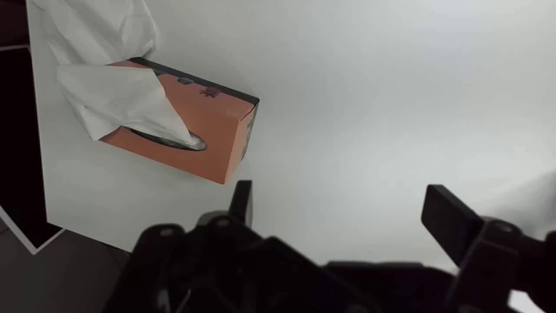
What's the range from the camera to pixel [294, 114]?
Approximately 0.572 meters.
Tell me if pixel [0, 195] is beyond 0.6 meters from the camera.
Yes.
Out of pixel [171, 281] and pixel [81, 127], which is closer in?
Pixel [171, 281].
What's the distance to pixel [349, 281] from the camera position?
Approximately 0.087 meters.
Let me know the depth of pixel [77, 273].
Approximately 1.431 meters.
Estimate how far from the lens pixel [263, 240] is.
Approximately 0.098 meters.
